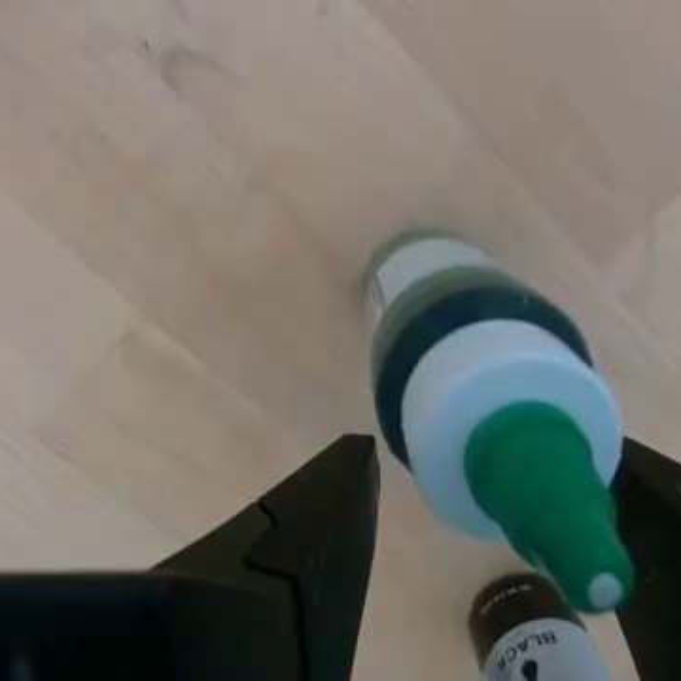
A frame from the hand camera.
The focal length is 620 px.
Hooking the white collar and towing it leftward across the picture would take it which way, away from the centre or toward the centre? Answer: Toward the centre
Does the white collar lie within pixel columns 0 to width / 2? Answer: No
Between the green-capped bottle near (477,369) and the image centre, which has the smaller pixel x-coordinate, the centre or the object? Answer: The centre
